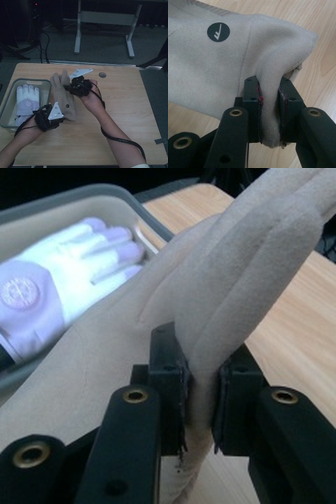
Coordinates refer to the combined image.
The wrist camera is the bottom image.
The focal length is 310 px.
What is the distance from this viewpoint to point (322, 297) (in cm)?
35.9

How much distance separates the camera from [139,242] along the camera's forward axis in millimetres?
330

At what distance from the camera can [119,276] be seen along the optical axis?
28.4 centimetres

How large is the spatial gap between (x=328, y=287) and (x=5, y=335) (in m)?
0.354

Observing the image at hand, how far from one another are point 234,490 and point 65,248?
0.838 feet

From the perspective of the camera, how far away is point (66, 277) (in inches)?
10.61

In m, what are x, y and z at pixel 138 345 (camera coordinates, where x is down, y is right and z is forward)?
(0.003, -0.010, 0.099)

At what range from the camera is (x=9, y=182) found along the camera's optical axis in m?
0.813

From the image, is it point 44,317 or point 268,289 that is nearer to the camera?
point 268,289

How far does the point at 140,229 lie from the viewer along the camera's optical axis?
0.343 meters

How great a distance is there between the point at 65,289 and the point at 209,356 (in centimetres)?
21.5

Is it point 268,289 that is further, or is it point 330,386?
point 330,386

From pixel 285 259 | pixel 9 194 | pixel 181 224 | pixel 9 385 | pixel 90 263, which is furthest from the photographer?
pixel 9 194

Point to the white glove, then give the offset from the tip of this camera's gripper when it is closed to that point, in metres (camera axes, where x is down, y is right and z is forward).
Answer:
[6,315], offset (-0.023, -0.139, 0.133)

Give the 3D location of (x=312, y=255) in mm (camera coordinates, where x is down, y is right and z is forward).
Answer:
(-107, 192, 406)

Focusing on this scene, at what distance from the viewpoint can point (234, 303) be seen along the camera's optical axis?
7.7 cm

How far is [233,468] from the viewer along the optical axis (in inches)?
9.62

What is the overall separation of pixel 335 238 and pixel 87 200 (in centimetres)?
142.3
